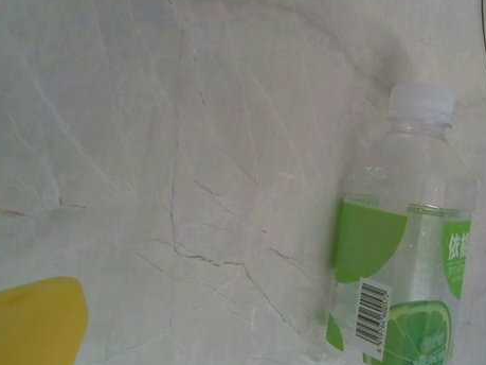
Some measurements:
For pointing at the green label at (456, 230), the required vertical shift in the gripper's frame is down.
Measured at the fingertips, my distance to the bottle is 11.1 cm.
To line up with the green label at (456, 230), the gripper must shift right.
